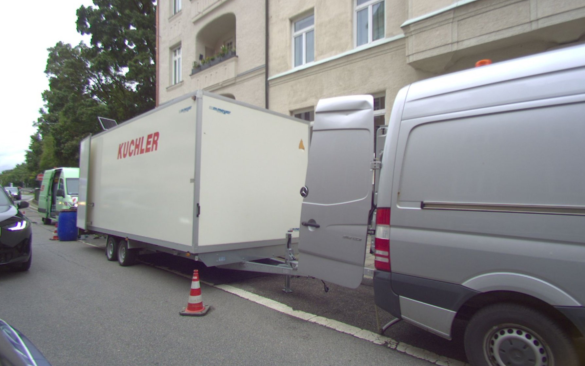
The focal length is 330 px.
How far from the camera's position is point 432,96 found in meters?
2.97

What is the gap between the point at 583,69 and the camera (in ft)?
7.66

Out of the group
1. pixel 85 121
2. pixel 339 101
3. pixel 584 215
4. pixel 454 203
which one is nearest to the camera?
pixel 584 215

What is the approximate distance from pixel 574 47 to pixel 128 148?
6611 mm

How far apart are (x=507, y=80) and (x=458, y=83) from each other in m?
0.36

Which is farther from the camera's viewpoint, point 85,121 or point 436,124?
point 85,121

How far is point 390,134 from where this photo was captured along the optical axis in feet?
10.6

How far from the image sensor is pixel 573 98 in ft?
7.66

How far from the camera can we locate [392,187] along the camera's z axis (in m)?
3.06

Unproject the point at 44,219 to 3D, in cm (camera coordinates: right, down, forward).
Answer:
(-1151, 164, 1486)

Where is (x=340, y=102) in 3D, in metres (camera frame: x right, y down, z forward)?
(0.52, -0.85, 3.55)

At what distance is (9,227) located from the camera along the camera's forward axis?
5.55 m

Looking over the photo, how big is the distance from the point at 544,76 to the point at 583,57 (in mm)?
231

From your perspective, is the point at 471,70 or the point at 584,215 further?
the point at 471,70

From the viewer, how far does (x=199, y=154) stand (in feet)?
15.0

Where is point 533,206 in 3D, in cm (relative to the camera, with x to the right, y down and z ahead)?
(173, 17, 240)

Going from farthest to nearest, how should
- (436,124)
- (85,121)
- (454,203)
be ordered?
(85,121) → (436,124) → (454,203)

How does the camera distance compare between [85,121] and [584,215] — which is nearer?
[584,215]

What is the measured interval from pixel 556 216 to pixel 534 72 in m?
1.05

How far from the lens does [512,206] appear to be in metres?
2.42

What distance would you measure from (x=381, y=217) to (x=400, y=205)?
209 mm

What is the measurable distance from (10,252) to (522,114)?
285 inches

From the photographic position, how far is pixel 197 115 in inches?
181
